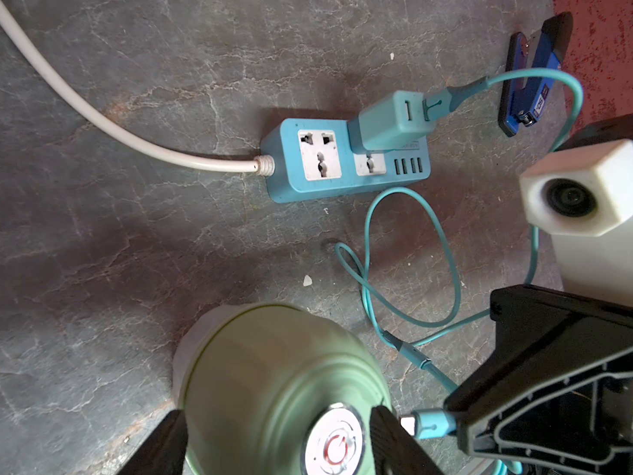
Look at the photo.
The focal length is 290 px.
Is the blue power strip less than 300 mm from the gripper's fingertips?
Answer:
Yes
